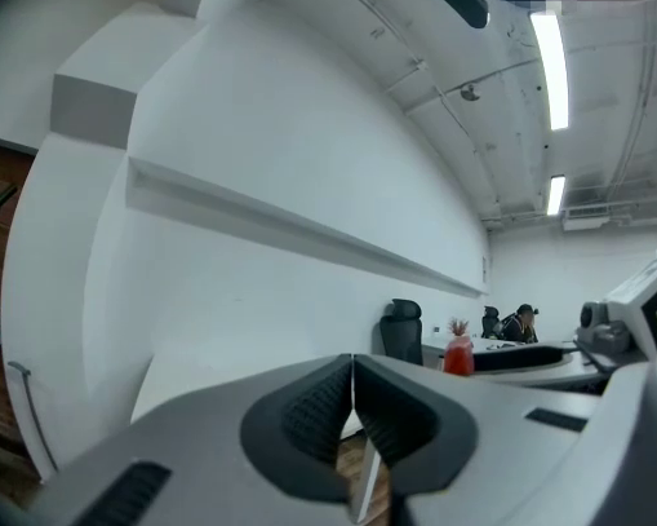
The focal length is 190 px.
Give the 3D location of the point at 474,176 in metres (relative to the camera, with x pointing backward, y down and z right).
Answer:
(-2.225, -1.287, 2.098)

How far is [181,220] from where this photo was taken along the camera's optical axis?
2.382 ft

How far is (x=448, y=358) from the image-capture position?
0.137m

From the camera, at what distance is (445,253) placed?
1.869 metres

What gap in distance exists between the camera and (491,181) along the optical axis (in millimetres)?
2230

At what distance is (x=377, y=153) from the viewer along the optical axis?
1262 millimetres

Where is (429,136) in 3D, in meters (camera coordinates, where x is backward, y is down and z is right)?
(-1.826, -1.486, 1.128)

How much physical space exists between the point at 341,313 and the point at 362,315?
0.620ft

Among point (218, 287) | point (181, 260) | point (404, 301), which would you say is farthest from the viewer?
point (404, 301)

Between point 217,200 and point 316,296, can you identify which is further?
point 316,296

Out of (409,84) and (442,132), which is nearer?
(409,84)

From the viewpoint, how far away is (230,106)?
0.691m

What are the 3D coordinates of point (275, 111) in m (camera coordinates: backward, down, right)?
(-0.819, -0.742, -0.282)

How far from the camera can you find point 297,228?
3.435ft

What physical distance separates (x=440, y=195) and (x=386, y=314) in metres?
1.500

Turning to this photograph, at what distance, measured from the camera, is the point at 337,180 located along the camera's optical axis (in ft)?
3.376

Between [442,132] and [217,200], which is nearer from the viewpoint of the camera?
[217,200]

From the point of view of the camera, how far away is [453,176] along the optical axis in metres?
2.288

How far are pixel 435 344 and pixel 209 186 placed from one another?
188.3 cm

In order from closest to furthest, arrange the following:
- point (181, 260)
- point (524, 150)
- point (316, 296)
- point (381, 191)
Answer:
point (181, 260), point (316, 296), point (381, 191), point (524, 150)

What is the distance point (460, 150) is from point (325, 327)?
2541 millimetres

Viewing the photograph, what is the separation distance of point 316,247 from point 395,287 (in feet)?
2.627

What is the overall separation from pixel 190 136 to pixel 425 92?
1939 mm
